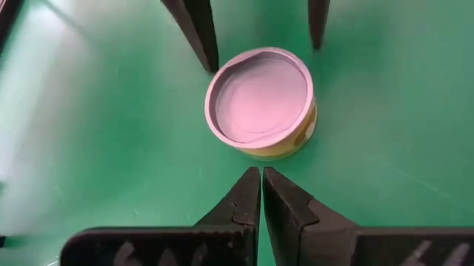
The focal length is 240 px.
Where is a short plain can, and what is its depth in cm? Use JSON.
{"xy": [261, 108], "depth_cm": 12.6}
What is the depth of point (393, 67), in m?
0.147
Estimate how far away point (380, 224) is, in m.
0.125
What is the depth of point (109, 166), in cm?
21.4
